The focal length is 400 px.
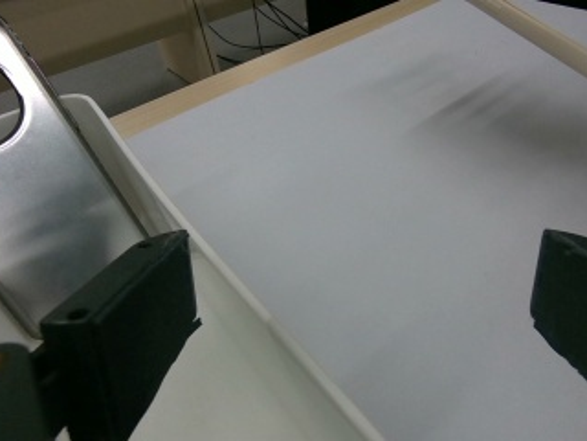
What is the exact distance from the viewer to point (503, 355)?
0.635 ft

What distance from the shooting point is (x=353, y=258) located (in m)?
0.253

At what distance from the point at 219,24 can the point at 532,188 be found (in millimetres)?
2476

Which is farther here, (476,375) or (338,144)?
(338,144)

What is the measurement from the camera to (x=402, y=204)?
11.06 inches

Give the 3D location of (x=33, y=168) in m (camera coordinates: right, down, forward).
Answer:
(-0.143, -0.029, 0.234)

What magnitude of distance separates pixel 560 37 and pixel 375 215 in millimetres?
159

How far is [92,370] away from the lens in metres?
0.065

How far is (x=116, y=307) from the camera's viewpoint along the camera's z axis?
6.9 centimetres

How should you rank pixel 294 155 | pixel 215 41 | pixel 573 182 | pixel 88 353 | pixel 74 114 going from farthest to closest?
1. pixel 215 41
2. pixel 294 155
3. pixel 573 182
4. pixel 74 114
5. pixel 88 353

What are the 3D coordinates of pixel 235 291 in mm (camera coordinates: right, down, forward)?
(-18, 23, 130)

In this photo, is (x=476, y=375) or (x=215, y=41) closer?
(x=476, y=375)

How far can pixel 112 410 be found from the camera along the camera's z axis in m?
0.068

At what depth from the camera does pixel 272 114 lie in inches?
15.35

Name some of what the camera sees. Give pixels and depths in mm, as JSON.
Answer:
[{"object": "plate", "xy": [26, 193], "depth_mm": 232}, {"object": "cream tray", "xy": [565, 46], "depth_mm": 225}]

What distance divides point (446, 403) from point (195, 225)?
0.659ft

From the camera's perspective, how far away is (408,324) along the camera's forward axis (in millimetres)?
215

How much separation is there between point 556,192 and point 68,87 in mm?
2448
